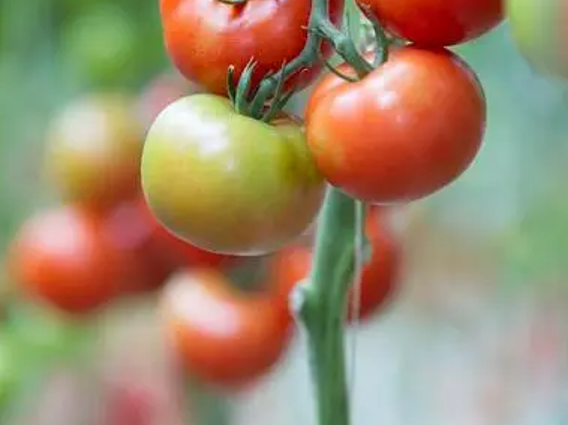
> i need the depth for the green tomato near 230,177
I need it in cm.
65.1 centimeters
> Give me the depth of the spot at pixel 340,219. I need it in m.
0.721 meters
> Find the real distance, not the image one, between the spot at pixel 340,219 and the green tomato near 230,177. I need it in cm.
8.8 centimeters
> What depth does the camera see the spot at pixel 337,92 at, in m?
0.652 meters
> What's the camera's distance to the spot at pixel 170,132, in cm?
66.3 centimeters
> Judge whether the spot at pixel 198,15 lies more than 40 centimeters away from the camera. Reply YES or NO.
YES
